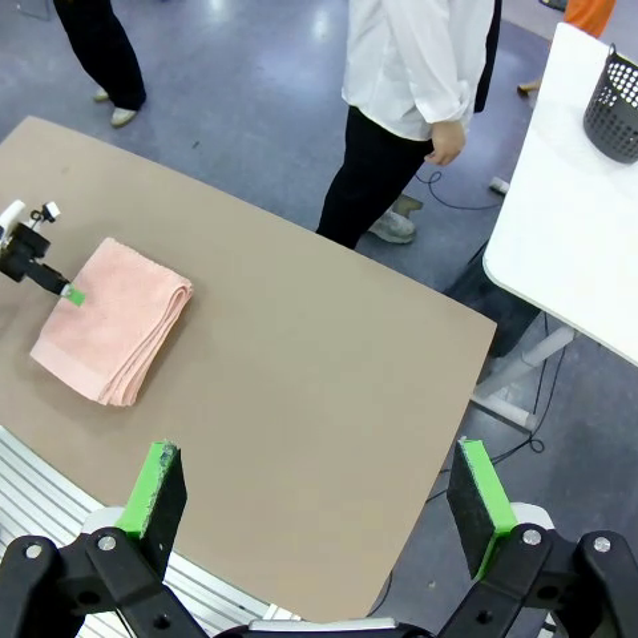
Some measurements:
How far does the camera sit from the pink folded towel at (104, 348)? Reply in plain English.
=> The image puts the pink folded towel at (104, 348) at a depth of 72.7 cm.
